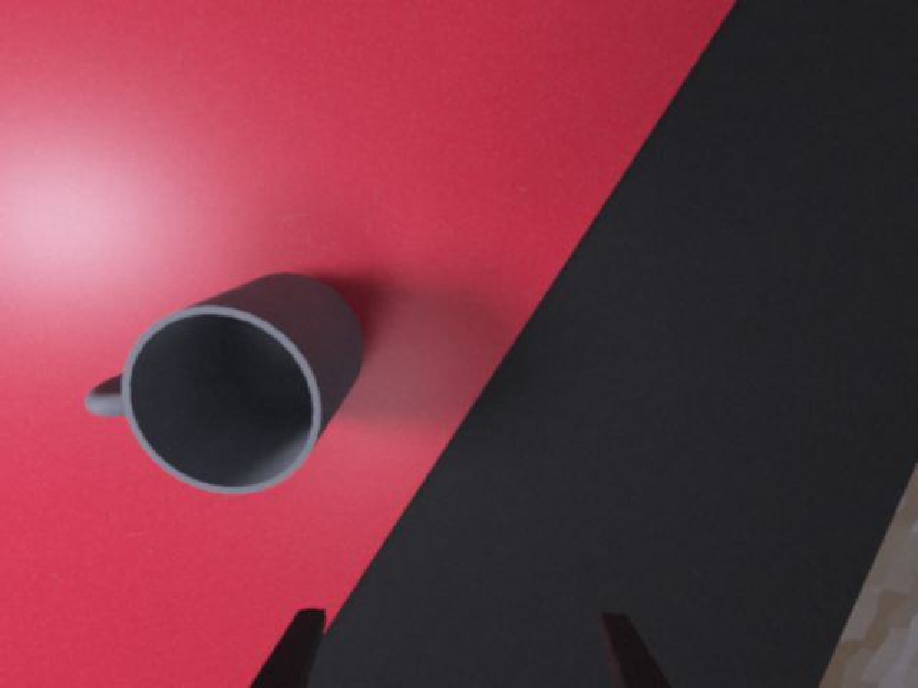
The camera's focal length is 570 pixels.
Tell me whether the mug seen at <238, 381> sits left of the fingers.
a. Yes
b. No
a
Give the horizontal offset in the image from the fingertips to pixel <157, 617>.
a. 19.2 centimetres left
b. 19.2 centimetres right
a
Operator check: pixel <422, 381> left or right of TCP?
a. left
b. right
a
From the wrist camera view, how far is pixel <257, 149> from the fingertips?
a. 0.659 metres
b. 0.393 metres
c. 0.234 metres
c
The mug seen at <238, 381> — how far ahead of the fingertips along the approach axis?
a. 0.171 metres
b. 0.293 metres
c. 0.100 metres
a
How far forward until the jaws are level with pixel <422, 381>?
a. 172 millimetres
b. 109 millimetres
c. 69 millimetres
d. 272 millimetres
a
